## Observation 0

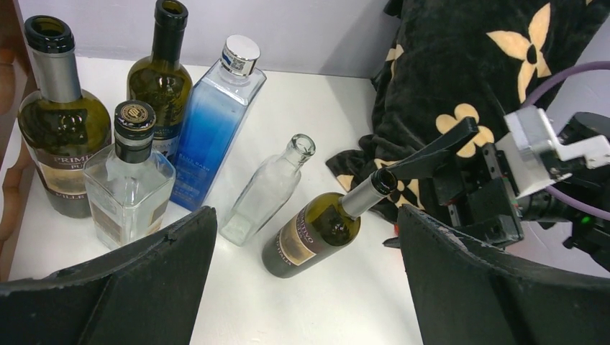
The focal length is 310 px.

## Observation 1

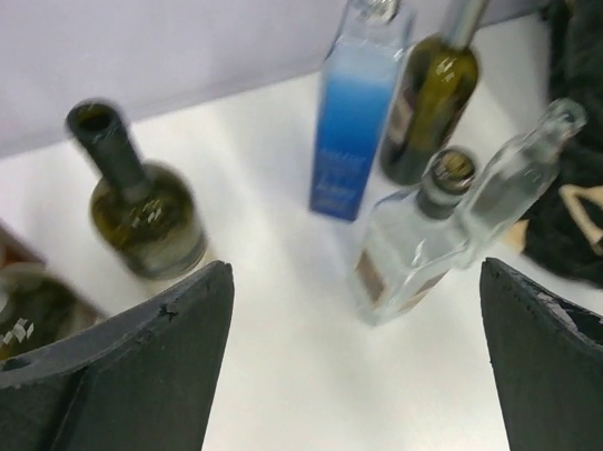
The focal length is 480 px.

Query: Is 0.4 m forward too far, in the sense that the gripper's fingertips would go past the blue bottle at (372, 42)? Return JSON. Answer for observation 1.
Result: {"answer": true}
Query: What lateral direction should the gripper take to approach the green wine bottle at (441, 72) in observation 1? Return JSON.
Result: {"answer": "right"}
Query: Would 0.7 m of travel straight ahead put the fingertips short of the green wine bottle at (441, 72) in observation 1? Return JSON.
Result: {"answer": false}
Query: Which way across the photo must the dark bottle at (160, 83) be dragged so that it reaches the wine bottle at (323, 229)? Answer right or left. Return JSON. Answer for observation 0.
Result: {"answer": "right"}
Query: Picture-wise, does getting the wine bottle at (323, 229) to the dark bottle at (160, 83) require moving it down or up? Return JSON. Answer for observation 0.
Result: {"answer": "up"}
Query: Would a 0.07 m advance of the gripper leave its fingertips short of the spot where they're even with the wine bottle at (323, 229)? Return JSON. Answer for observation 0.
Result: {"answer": true}
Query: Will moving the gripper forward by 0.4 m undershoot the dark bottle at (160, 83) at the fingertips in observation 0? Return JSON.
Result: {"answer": false}
